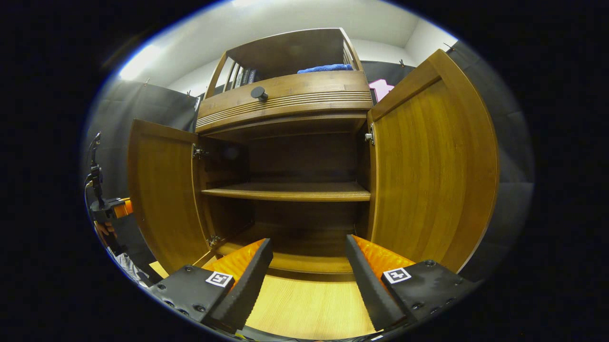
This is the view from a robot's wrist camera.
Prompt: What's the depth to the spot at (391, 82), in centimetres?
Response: 71 centimetres

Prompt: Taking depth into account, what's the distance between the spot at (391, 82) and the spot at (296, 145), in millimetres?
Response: 812 millimetres

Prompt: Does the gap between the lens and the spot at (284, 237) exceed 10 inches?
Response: yep

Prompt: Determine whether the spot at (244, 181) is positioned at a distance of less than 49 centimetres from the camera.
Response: nope

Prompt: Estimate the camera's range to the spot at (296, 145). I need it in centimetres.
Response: 72 centimetres

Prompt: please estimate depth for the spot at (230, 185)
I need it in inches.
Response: 23 inches

